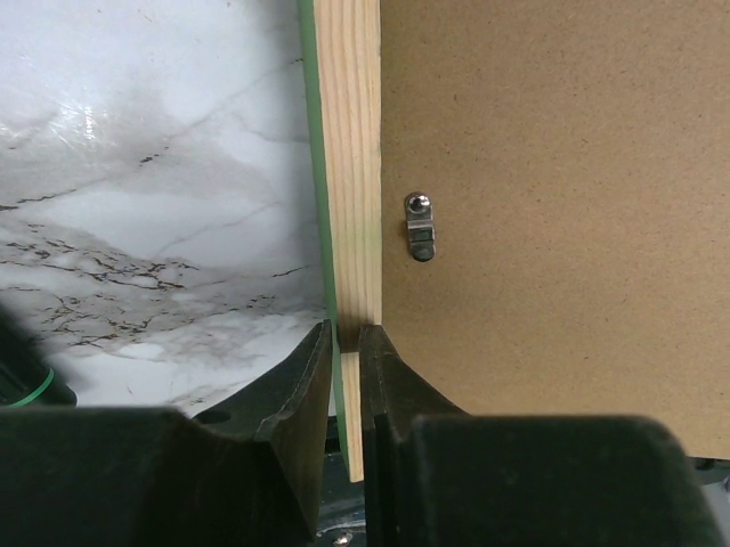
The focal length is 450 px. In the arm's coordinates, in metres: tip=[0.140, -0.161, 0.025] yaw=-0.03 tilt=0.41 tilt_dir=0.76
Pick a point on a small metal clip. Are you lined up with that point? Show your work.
Small metal clip: at (419, 213)
Spot straight below the gripper: (348, 335)
Offset right in the picture ~ 0.027 m
Offset up in the picture ~ 0.036 m
Picture right, in the arm's axes = (cos(yaw), sin(yaw)) = (cos(-0.03), sin(-0.03)) = (1.000, -0.030)
Picture up, in the arm's axes = (-sin(yaw), cos(yaw)) = (0.030, 1.000)
Move = offset right * picture right + offset up * picture up = 0.027 * (1.000, -0.030) + 0.036 * (0.030, 1.000) = (0.028, 0.035) m
Goal = tip + move = (0.140, -0.161) + (0.028, 0.035) = (0.168, -0.126) m
Distance to move = sqrt(0.028**2 + 0.035**2) = 0.045 m
Lined up (within 0.02 m)? 0.045 >= 0.02, so no
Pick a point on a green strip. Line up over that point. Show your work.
Green strip: at (39, 390)
Spot straight below the gripper: (348, 335)
Offset right in the picture ~ -0.095 m
Offset up in the picture ~ -0.003 m
Picture right, in the arm's axes = (cos(yaw), sin(yaw)) = (cos(-0.03), sin(-0.03)) = (1.000, -0.030)
Picture up, in the arm's axes = (-sin(yaw), cos(yaw)) = (0.030, 1.000)
Move = offset right * picture right + offset up * picture up = -0.095 * (1.000, -0.030) + (-0.003) * (0.030, 1.000) = (-0.095, 0.000) m
Goal = tip + move = (0.140, -0.161) + (-0.095, 0.000) = (0.045, -0.161) m
Distance to move = sqrt((-0.095)**2 + 0.000**2) = 0.095 m
Lined up before the move (within 0.02 m)? 0.095 >= 0.02, so no
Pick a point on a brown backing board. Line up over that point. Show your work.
Brown backing board: at (559, 125)
Spot straight below the gripper: (348, 335)
Offset right in the picture ~ 0.072 m
Offset up in the picture ~ 0.060 m
Picture right, in the arm's axes = (cos(yaw), sin(yaw)) = (cos(-0.03), sin(-0.03)) = (1.000, -0.030)
Picture up, in the arm's axes = (-sin(yaw), cos(yaw)) = (0.030, 1.000)
Move = offset right * picture right + offset up * picture up = 0.072 * (1.000, -0.030) + 0.060 * (0.030, 1.000) = (0.074, 0.058) m
Goal = tip + move = (0.140, -0.161) + (0.074, 0.058) = (0.214, -0.103) m
Distance to move = sqrt(0.074**2 + 0.058**2) = 0.094 m
Lined up before the move (within 0.02 m)? 0.094 >= 0.02, so no
